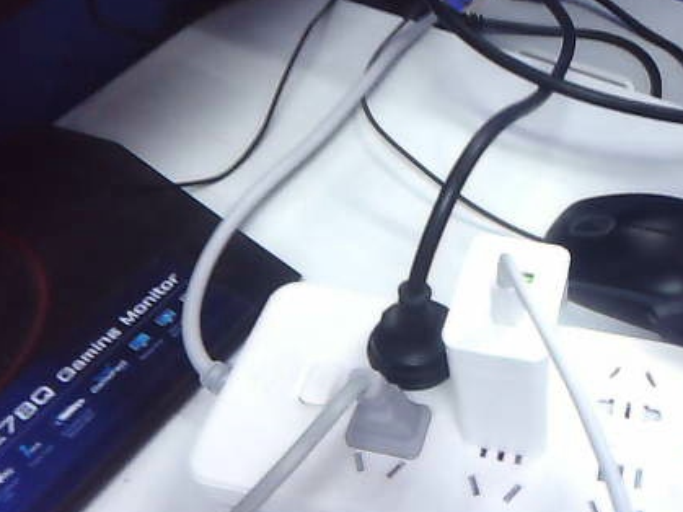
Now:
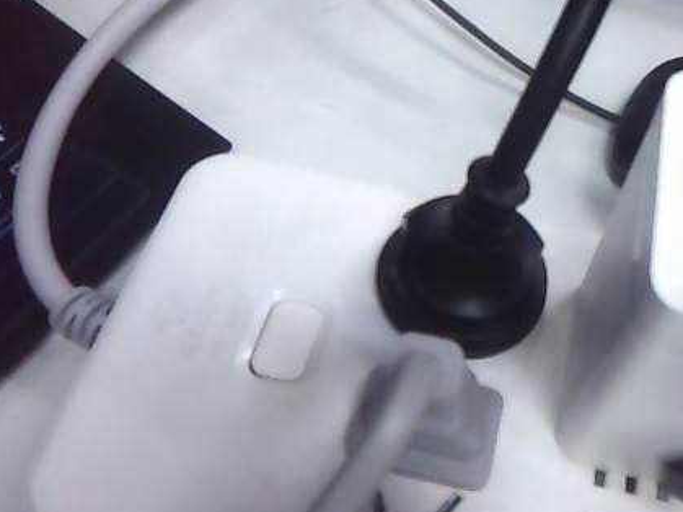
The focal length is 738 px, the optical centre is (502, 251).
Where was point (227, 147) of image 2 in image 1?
[298, 278]
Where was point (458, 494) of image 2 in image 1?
[402, 461]
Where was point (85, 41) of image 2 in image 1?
[221, 219]
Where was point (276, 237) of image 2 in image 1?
[316, 328]
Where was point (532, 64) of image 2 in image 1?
[493, 209]
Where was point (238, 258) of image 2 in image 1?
[295, 340]
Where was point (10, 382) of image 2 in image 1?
[179, 415]
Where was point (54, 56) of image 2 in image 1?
[203, 230]
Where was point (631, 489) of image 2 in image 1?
[500, 458]
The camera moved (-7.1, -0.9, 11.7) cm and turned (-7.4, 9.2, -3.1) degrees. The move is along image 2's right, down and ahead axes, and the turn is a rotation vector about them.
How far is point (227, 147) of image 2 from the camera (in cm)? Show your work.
Match in image 1: (298, 278)
Lens distortion: small
Without the rotation = (298, 278) rotated by (7.4, -9.2, 3.1) degrees = (163, 166)
Disparity in x = 163 - 227 = -64 px
Pixels from centre = 163 - 502 = -339 px
Depth = (focal length * move right - pixels from centre * move ahead) / disparity = (738 * (-7.1) - (-339) * 11.7) / (-64) = (-5239.8 - (-3966.3)) / (-64) = -1273.5 / (-64) = 19.9 cm
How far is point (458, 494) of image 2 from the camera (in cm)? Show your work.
Match in image 1: (402, 461)
Lens distortion: small
Without the rotation = (402, 461) rotated by (7.4, -9.2, 3.1) degrees = (273, 358)
Disparity in x = 273 - 458 = -185 px
Pixels from centre = 273 - 502 = -229 px
Depth = (focal length * move right - pixels from centre * move ahead) / disparity = (738 * (-7.1) - (-229) * 11.7) / (-185) = (-5239.8 - (-2679.3)) / (-185) = -2560.5 / (-185) = 13.8 cm
